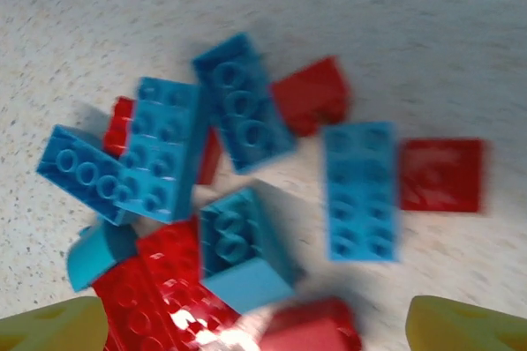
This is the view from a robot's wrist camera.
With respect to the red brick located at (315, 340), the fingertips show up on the left side of the frame.
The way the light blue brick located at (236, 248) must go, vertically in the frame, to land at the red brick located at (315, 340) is down.
